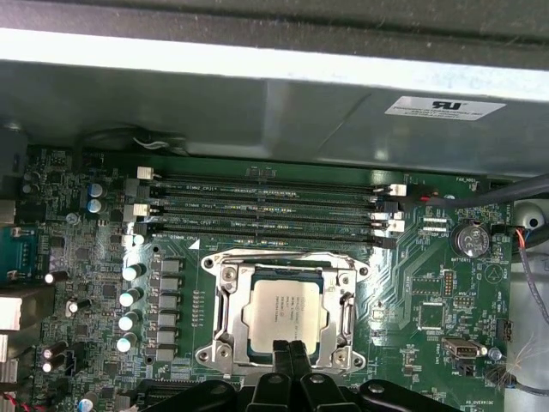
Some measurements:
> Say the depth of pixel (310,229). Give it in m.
0.205 m
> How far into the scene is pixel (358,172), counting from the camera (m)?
0.207 m
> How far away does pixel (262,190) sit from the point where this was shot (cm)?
20.5 cm
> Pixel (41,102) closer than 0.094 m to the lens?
no
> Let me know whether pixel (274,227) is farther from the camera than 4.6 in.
yes
